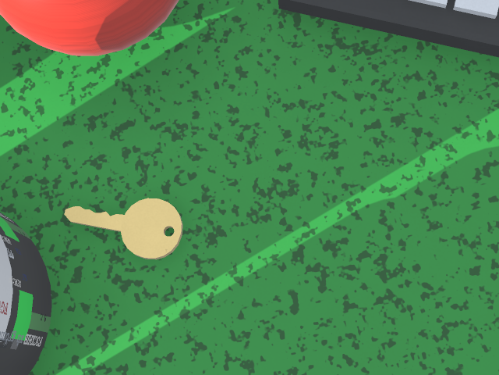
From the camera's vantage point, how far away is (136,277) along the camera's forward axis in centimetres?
32.0

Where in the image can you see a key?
(138, 226)

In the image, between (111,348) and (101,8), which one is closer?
(101,8)

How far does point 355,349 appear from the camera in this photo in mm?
309

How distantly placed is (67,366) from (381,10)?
17.9 centimetres

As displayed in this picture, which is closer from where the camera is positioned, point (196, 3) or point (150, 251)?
point (150, 251)

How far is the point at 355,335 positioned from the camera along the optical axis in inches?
12.22

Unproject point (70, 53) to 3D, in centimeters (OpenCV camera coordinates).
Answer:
(-6.6, -5.0, 31.3)

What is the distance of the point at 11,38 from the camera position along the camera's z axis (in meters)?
0.346

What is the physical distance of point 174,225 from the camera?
1.052 ft

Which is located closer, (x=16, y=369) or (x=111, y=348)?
(x=16, y=369)

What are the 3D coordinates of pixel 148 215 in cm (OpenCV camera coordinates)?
(-3.8, 1.1, 32.2)

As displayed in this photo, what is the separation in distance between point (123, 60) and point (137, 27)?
0.040 metres

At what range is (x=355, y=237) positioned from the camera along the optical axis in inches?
12.55

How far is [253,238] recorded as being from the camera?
0.321 metres

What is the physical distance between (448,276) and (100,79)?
15.6cm

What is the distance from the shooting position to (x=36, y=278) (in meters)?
0.299

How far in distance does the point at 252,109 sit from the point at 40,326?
0.375ft
